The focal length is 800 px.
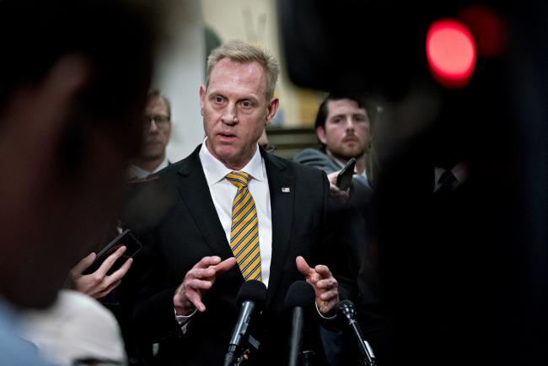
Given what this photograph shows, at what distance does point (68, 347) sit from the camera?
0.94 metres

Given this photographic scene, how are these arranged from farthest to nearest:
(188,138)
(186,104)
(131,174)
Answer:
(188,138) > (186,104) > (131,174)

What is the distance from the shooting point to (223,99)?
3.78 m

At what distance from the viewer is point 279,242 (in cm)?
358

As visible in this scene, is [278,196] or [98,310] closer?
[98,310]

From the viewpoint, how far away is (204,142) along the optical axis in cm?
381

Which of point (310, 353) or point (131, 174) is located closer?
point (131, 174)

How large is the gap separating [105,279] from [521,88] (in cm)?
232

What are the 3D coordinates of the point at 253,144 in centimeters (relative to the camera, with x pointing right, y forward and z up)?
(-10, 382, 18)

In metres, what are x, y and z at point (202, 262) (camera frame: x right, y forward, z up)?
(-0.29, 3.24, -0.32)

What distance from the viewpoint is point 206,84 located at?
3611 millimetres

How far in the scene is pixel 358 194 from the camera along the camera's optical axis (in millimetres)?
4270

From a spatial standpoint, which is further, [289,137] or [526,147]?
[289,137]

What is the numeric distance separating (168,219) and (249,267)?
427 mm

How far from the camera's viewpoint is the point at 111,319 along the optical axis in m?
1.03

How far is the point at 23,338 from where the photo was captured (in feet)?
2.72

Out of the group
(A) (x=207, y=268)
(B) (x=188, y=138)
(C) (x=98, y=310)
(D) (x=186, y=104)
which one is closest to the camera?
(C) (x=98, y=310)

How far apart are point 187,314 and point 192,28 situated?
98.2 inches

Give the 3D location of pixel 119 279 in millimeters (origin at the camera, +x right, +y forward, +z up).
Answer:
(-672, 3480, -420)

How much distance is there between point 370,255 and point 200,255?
2.47 ft

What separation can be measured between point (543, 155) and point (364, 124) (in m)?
3.58

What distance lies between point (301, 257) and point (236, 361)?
72cm

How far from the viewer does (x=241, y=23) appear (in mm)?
6320
